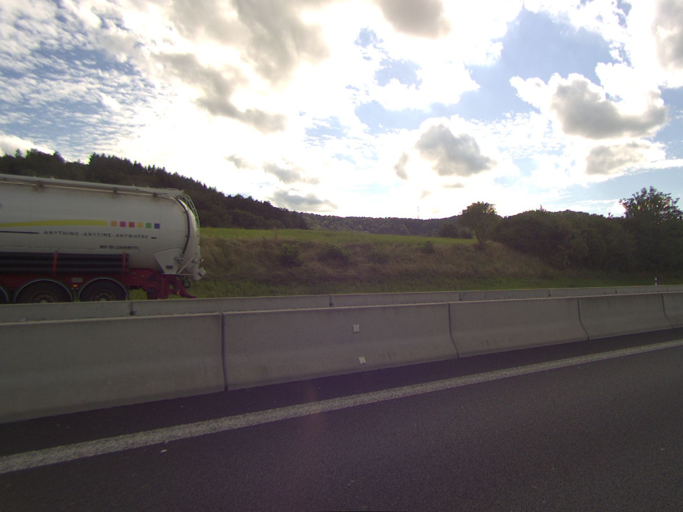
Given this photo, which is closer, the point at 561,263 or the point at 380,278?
the point at 380,278

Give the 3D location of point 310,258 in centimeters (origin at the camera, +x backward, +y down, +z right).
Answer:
(-2824, 15, -205)

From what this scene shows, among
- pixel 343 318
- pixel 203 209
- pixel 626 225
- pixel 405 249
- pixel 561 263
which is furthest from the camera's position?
pixel 626 225

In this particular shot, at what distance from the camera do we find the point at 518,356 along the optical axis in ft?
21.1

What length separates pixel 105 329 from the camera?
14.4 feet

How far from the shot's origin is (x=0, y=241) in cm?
1105

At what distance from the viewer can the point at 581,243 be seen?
40.7 m

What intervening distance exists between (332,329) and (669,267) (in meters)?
61.7

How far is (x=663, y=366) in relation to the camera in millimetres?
5995

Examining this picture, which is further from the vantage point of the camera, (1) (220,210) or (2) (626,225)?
(2) (626,225)

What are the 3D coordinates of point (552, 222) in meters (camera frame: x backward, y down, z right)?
(-42.67, -3.38, 21.99)

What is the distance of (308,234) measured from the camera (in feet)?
109

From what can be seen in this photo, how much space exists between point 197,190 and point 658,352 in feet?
40.2

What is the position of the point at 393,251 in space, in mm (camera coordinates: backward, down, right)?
(-31573, -284, 3974)

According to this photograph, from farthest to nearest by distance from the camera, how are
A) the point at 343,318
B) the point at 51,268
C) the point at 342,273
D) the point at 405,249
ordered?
the point at 405,249
the point at 342,273
the point at 51,268
the point at 343,318

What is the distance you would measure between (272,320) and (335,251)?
23.8 m

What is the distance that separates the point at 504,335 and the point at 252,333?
4367 millimetres

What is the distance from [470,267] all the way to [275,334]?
30541 mm

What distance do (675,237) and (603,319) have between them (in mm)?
52175

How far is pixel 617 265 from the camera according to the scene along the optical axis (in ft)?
149

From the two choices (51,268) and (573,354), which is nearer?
(573,354)

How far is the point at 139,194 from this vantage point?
12.8 metres

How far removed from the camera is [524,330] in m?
7.39
